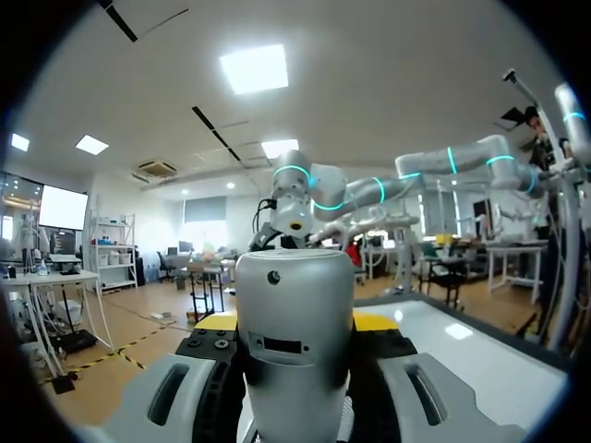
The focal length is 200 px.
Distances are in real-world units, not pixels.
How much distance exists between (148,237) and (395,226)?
534.3 cm

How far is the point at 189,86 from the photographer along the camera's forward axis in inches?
55.96

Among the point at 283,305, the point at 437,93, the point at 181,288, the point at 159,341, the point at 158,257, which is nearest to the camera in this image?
the point at 283,305

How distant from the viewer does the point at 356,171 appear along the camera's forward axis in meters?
4.07

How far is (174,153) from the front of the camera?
109.40 inches

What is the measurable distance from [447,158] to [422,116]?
94.00 inches

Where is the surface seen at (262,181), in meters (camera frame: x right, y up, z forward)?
(-0.890, 1.122, 4.547)

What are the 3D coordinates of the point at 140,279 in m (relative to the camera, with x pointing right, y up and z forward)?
(-3.863, -1.242, 3.472)

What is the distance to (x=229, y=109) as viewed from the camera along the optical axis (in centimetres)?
198.4

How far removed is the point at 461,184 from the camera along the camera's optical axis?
152.14 inches

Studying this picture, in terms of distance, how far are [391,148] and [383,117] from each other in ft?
3.31

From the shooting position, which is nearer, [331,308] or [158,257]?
[331,308]

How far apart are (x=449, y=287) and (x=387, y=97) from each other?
2.38m

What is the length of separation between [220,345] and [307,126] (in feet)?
9.62

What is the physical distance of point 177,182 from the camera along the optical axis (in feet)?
12.64

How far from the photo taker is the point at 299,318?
0.07 meters

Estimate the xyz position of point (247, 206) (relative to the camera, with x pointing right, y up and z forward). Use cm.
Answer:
(-133.5, 55.3, 480.8)

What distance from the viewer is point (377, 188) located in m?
0.58

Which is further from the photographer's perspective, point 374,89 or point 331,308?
point 374,89

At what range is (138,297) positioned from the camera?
2.56m

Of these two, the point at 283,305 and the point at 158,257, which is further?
the point at 158,257

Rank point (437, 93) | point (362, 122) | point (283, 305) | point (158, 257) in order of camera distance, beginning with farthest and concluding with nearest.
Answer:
1. point (158, 257)
2. point (362, 122)
3. point (437, 93)
4. point (283, 305)

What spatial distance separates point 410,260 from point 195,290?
3674 millimetres
